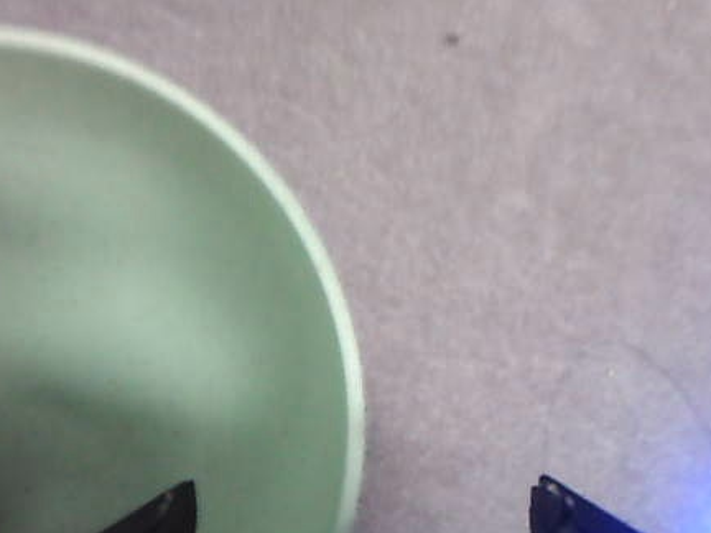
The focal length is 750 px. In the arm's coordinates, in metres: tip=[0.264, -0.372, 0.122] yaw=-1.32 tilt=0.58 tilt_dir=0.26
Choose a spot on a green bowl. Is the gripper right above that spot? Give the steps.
Green bowl: at (4, 244)
Spot straight below the gripper: (366, 505)
Offset right in the image ≈ -0.099 m
Offset up in the image ≈ 0.073 m
Image right, in the arm's axes = (cos(yaw), sin(yaw)) = (cos(-1.32), sin(-1.32)) = (0.248, -0.969)
Image up, in the arm's axes = (-sin(yaw), cos(yaw)) = (0.969, 0.248)
Move = offset right × image right + offset up × image up = -0.099 × (0.248, -0.969) + 0.073 × (0.969, 0.248) = (0.046, 0.114) m
Goal = tip + move = (0.264, -0.372) + (0.046, 0.114) = (0.310, -0.258) m
Distance to move = √(0.046² + 0.114²) = 0.123 m
Lined up (within 0.02 m)? 0.123 ≥ 0.02, so no
